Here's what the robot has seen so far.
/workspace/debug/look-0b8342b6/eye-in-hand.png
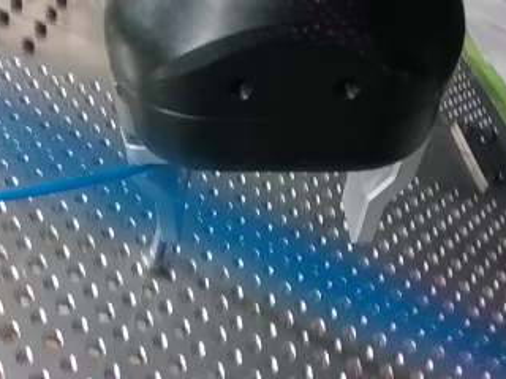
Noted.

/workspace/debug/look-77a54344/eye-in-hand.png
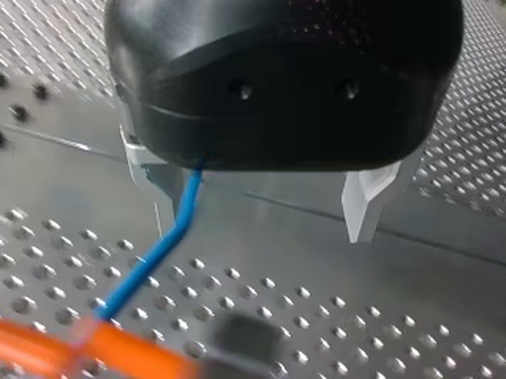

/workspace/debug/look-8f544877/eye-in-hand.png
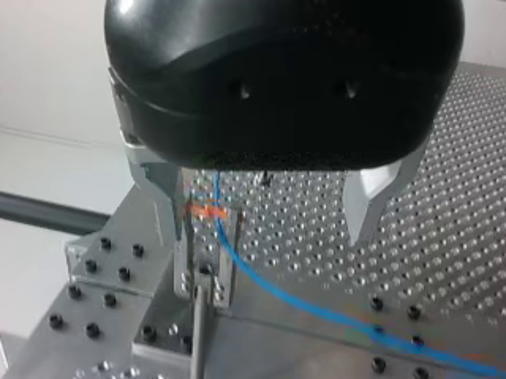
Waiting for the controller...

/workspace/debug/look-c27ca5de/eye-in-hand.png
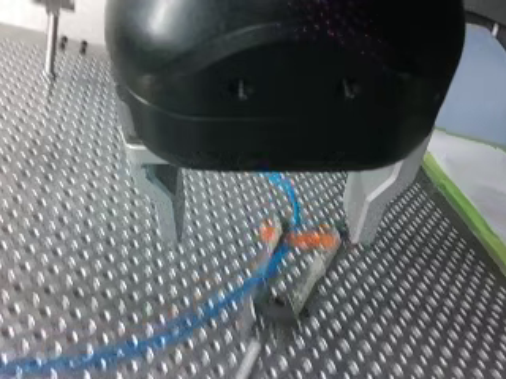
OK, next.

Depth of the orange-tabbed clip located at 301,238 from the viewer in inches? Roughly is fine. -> approx. 20 inches
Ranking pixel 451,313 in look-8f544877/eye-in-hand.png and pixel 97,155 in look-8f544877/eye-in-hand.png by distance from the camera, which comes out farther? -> pixel 97,155 in look-8f544877/eye-in-hand.png
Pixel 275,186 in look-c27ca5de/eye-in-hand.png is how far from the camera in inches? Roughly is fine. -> approx. 22 inches
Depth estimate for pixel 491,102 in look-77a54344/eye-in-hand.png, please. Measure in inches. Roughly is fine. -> approx. 21 inches
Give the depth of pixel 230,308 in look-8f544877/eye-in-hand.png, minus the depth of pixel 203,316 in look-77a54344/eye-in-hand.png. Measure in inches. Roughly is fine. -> 6 inches
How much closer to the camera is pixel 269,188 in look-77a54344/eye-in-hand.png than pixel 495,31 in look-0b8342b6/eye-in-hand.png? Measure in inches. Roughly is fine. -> 22 inches
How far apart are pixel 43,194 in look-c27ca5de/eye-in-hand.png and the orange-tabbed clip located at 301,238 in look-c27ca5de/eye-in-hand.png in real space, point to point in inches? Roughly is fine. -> approx. 10 inches
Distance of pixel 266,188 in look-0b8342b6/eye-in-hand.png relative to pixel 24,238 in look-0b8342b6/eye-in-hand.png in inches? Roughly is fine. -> approx. 7 inches
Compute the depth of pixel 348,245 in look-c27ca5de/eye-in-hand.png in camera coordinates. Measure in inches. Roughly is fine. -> approx. 20 inches
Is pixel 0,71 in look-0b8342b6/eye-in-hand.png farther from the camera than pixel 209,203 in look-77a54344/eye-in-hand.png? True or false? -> true
